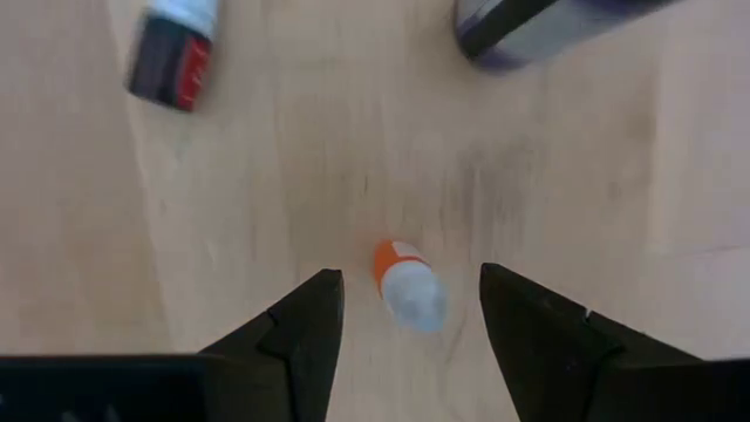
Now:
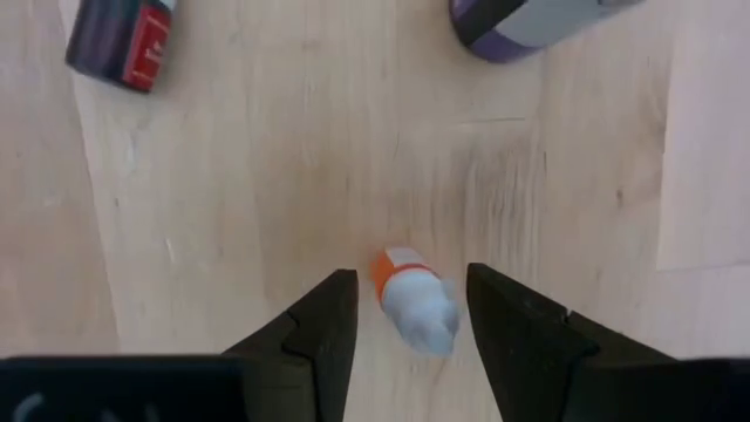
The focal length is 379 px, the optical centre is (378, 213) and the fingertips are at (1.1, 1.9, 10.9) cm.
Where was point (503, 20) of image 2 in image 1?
[511, 32]
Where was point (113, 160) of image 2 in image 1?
[159, 169]
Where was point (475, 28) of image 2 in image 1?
[480, 43]
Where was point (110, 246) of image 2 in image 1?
[159, 245]
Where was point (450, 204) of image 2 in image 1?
[457, 201]
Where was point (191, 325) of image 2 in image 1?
[225, 313]
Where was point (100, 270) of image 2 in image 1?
[150, 266]
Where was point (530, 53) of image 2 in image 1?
[529, 66]
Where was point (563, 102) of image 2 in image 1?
[558, 108]
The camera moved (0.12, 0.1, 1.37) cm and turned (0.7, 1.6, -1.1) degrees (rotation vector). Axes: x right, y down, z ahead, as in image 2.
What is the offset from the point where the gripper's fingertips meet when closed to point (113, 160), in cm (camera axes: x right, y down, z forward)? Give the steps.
Match in image 1: (159, 169)
Lens distortion: small
With the camera's turn undone = (159, 169) rotated by (-0.7, -1.6, 1.1) degrees = (146, 169)
Parallax in x = 146 - 113 = 33 px
Pixels from centre = 146 - 378 = -232 px
Depth = (focal length * move right - pixels from centre * move ahead) / parallax = (379 * 0.12 - (-232) * 1.37) / 33 = (45.48 - (-317.84)) / 33 = 363.32 / 33 = 11.0 cm
Right of the camera = (x - centre x) * depth / focal length = (113 - 378) * 11.0 / 379 = -7.7 cm
Down from the camera = (y - centre y) * depth / focal length = (160 - 213) * 11.0 / 379 = -1.5 cm
Offset = (right, down, depth) - fingertips = (-7.7, -1.5, 11.0) - (1.1, 1.9, 10.9) = (-8.8, -3.4, 0.1) cm
If I closed now, would that point be between the fingertips? no
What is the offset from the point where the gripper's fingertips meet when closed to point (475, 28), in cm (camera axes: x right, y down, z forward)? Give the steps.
Match in image 1: (480, 43)
Lens distortion: small
With the camera's turn undone = (480, 43) rotated by (-0.7, -1.6, 1.1) degrees = (471, 52)
Parallax in y = 52 - 28 = 24 px
Pixels from centre = 52 - 213 = -161 px
Depth = (focal length * move down - pixels from centre * move ahead) / parallax = (379 * 0.1 - (-161) * 1.37) / 24 = (37.9 - (-220.57)) / 24 = 258.47 / 24 = 10.8 cm
Right of the camera = (x - centre x) * depth / focal length = (475 - 378) * 10.8 / 379 = 2.8 cm
Down from the camera = (y - centre y) * depth / focal length = (28 - 213) * 10.8 / 379 = -5.3 cm
Offset = (right, down, depth) - fingertips = (2.8, -5.3, 10.8) - (1.1, 1.9, 10.9) = (1.7, -7.2, -0.1) cm
If I closed now, would that point be between the fingertips? no
